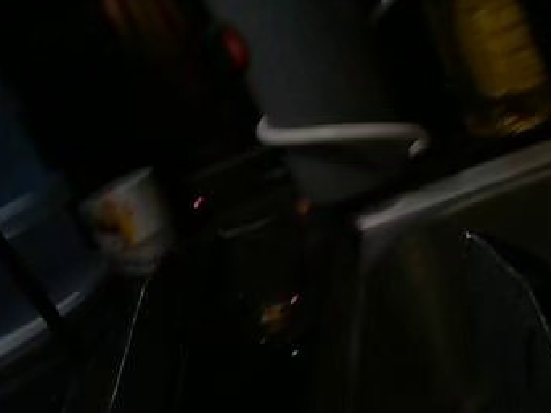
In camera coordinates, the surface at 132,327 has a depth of 8.1 centimeters.
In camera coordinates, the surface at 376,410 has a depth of 37.4 centimeters.
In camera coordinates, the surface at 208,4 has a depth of 52.7 centimeters.
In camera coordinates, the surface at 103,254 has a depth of 64.4 centimeters.
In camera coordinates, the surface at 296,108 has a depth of 52.5 centimeters.
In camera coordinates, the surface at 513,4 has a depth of 48.9 centimeters.
